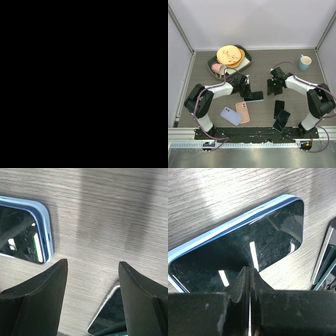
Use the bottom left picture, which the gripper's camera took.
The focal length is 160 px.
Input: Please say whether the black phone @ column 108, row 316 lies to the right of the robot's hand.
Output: Yes
